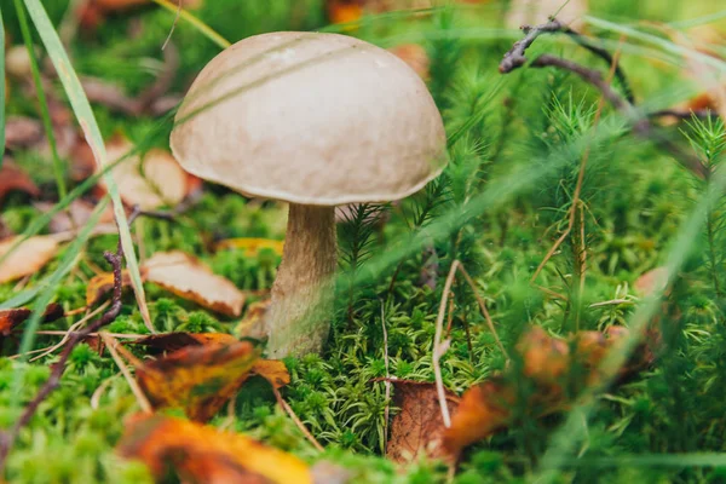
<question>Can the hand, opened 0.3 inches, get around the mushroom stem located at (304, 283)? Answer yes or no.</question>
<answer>No.</answer>
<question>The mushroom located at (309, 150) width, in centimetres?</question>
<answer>Roughly 7.4 centimetres.</answer>
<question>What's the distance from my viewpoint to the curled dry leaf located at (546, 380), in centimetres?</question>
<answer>Roughly 23.7 centimetres.</answer>
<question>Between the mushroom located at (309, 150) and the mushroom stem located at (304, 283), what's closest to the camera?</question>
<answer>The mushroom.</answer>
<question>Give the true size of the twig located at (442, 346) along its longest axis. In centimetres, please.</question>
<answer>Roughly 4.7 centimetres.</answer>
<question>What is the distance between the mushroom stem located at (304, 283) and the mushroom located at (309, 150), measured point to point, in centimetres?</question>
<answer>Roughly 6.7 centimetres.</answer>
